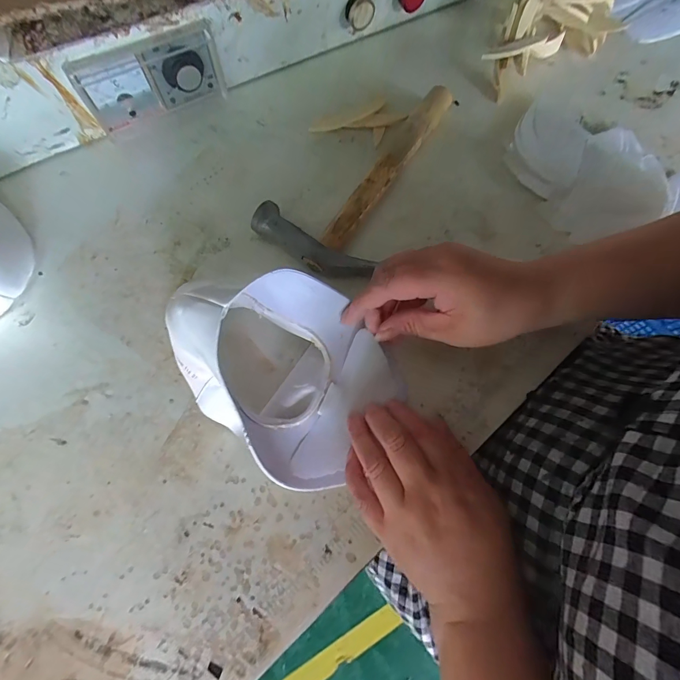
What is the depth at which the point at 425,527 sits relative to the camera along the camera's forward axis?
0.219m

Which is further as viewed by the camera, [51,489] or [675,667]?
[51,489]

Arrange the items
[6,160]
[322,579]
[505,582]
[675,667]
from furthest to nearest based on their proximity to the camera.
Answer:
[6,160] > [322,579] > [505,582] > [675,667]

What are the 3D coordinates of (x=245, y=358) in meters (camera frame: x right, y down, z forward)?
(-0.077, 0.015, 0.296)

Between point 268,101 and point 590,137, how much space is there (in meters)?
0.331

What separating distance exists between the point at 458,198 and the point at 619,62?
27.1 centimetres

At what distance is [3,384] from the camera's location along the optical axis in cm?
28.5

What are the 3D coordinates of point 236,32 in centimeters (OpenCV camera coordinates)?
(-9.5, -28.2, 33.4)

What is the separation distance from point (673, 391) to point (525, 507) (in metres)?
0.109

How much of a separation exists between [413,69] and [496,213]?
0.197 m

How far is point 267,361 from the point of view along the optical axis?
0.980ft

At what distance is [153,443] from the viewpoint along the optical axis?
10.87 inches

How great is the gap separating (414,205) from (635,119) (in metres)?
0.271

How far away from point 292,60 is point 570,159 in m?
0.307

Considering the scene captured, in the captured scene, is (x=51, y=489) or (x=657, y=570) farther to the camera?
(x=51, y=489)

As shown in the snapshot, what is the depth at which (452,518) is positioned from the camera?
21.7cm

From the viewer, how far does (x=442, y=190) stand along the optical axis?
1.170ft

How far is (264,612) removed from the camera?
0.804 feet

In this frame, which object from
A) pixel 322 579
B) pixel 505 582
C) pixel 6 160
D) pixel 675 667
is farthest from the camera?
pixel 6 160

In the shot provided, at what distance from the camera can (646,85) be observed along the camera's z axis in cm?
40.5

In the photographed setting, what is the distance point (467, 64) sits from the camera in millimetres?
408

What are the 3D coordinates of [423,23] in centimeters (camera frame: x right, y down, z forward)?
(9.8, -36.9, 42.6)

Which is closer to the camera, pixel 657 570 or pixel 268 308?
pixel 657 570
